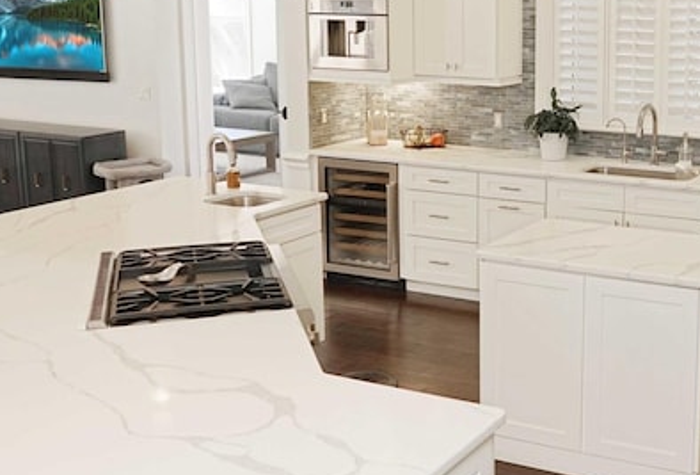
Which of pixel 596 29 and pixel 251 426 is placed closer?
pixel 251 426

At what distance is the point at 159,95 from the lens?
9011 mm

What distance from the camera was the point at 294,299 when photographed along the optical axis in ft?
11.8

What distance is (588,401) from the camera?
4433 mm

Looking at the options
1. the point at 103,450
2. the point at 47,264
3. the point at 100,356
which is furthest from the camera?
the point at 47,264

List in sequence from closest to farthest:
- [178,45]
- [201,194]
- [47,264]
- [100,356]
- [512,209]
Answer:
[100,356] < [47,264] < [201,194] < [512,209] < [178,45]

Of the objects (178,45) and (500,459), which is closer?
(500,459)

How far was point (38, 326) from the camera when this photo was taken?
3359 millimetres

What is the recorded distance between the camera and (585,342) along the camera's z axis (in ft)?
14.4

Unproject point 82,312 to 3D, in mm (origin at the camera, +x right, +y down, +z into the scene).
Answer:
(-839, 233, 3486)

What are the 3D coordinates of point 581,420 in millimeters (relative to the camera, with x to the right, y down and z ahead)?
(949, 748, 4465)

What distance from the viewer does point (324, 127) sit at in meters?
7.55

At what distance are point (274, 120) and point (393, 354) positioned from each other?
5.64 meters

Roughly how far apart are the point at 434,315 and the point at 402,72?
1.65 m

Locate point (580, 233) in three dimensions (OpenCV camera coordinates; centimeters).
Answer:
(102, -2, 480)

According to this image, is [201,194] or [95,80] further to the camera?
[95,80]

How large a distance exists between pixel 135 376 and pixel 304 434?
2.02ft

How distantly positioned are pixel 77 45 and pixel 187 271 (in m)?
5.97

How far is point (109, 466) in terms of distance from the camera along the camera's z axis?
7.82 ft

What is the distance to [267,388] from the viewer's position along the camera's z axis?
9.16 feet

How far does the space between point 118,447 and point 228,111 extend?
9.50m

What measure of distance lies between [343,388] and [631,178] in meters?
3.97

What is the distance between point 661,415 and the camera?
430 cm
